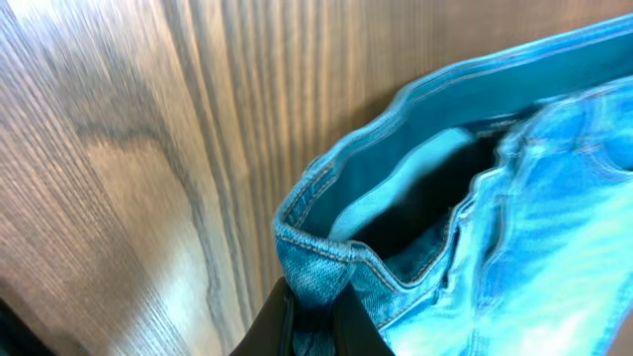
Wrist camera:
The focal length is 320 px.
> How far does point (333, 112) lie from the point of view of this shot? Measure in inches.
7.2 in
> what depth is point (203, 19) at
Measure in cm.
14.8 cm
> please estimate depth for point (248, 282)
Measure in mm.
232 mm
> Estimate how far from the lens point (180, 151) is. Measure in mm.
175 mm
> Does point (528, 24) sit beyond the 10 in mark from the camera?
No
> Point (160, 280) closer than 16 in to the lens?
Yes
